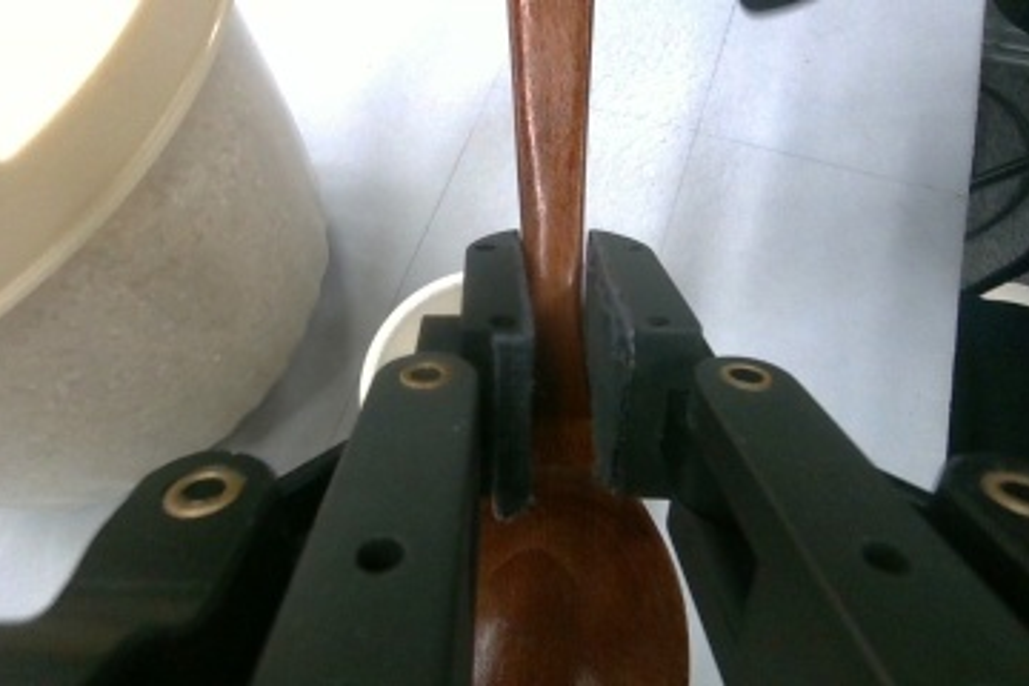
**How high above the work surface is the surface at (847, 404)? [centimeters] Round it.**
0 cm

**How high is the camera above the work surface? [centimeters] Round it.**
21 cm

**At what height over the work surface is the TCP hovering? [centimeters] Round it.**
12 cm

